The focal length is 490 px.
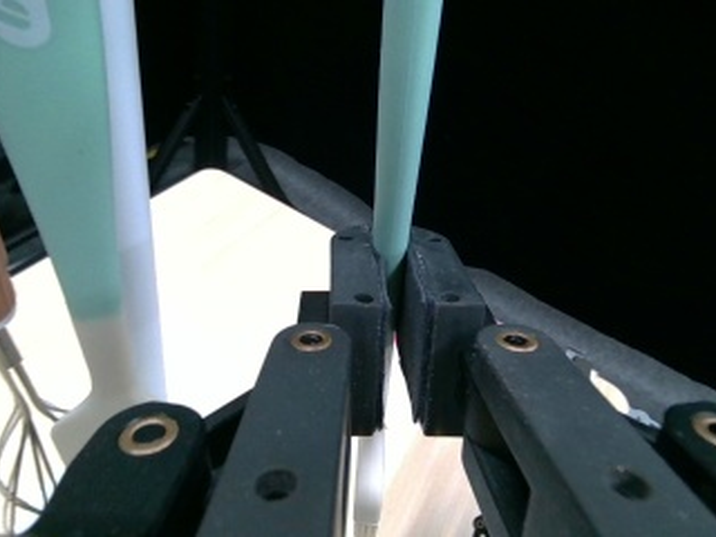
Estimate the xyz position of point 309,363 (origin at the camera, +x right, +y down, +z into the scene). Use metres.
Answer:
(-0.007, 0.014, 0.069)

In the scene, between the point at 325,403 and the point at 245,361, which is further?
the point at 245,361

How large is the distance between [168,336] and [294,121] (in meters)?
1.211

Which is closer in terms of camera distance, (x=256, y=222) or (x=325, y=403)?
(x=325, y=403)

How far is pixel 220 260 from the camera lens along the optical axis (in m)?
0.551

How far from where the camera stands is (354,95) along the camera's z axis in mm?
1367

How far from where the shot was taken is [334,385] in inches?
2.56

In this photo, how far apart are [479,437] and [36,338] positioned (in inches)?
18.57

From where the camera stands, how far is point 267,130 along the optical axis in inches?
64.61

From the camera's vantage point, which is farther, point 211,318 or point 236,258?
point 236,258

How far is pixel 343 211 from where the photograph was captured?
1.601 meters

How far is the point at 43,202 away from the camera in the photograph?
0.085 m

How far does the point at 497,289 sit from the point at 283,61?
935 mm

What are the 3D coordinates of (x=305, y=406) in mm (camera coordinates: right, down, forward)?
(-7, 17, 61)

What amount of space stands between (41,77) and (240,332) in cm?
43.4

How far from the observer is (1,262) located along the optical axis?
0.365ft

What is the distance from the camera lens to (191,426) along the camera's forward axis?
0.199 feet

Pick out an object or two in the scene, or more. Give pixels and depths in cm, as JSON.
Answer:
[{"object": "spatula", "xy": [406, 124], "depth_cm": 8.2}]
